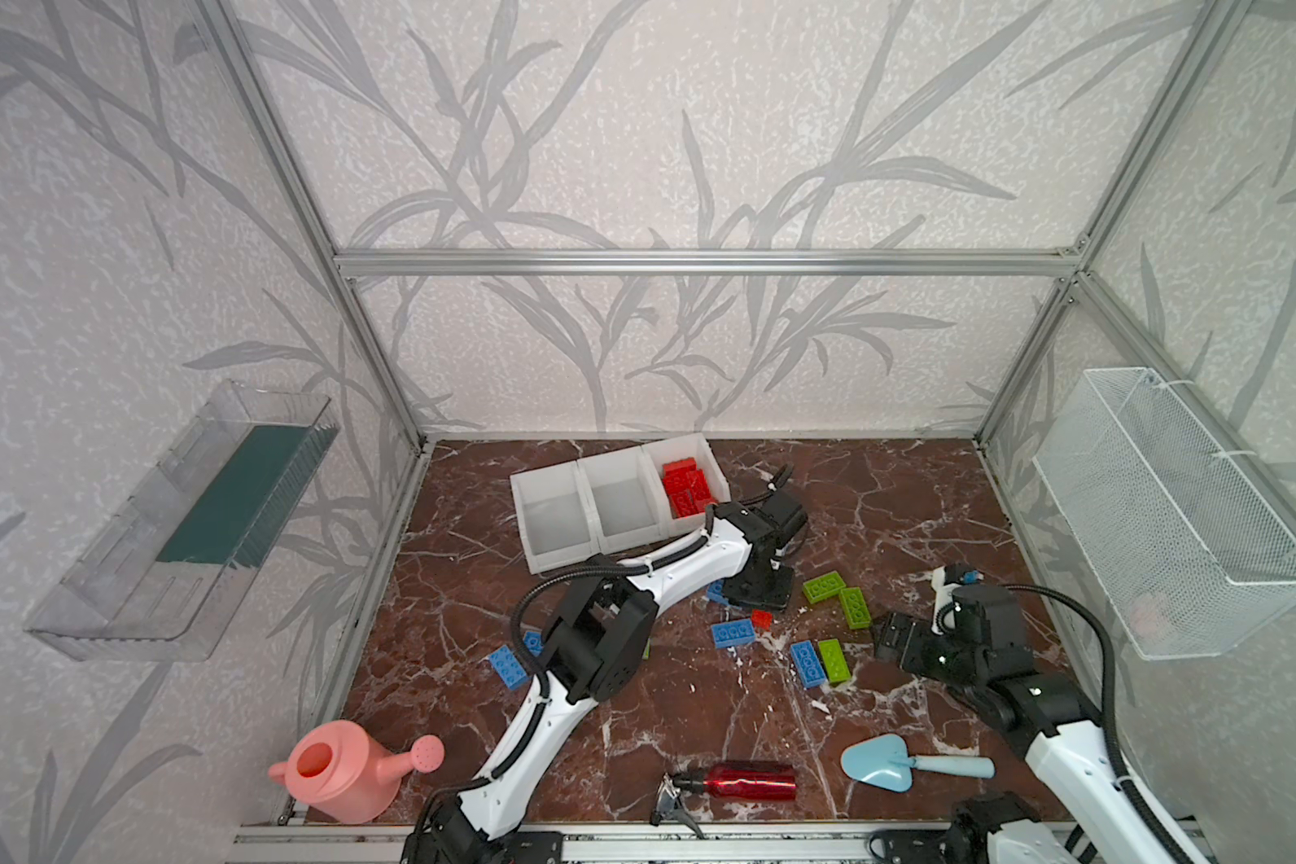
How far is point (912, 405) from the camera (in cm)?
123.1
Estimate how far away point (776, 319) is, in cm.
107.2
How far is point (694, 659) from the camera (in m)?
0.930
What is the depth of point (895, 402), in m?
1.222
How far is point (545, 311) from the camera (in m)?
1.051
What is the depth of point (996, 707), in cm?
56.8
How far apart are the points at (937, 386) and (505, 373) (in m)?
0.848
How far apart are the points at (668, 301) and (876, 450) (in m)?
0.516
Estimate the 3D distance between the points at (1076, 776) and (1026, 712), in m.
0.060
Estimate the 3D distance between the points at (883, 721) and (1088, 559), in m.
0.357
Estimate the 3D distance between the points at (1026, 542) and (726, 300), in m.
0.718
